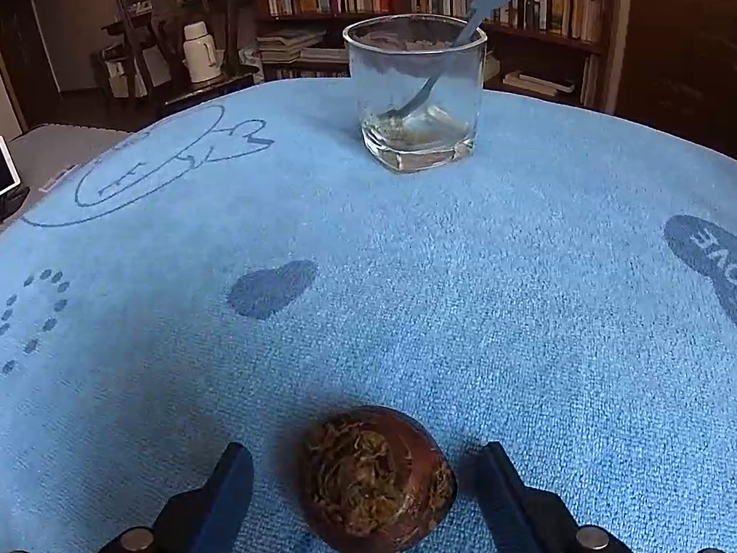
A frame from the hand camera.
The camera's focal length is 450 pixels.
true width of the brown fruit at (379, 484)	4cm
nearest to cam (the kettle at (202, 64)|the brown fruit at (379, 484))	the brown fruit
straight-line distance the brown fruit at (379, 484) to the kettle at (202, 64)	179cm
